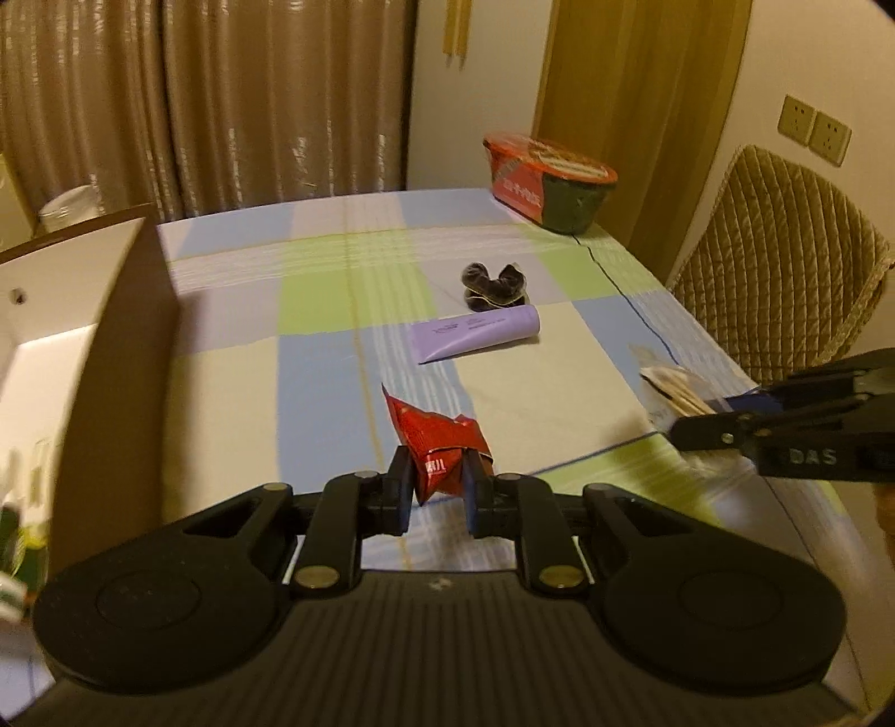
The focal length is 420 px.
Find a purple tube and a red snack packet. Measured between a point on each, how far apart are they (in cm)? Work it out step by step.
Purple tube: at (446, 336), depth ≈ 35.0 cm
Red snack packet: at (436, 440), depth ≈ 14.7 cm
Offset across the image ≈ 4.7 cm
Depth offset = 35.0 − 14.7 = 20.3 cm
Distance = √(offset across the image² + depth offset²) = √(4.7² + 20.3²) = 20.8 cm
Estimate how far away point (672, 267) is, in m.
0.947
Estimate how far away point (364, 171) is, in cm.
136.4
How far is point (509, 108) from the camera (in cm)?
66.0
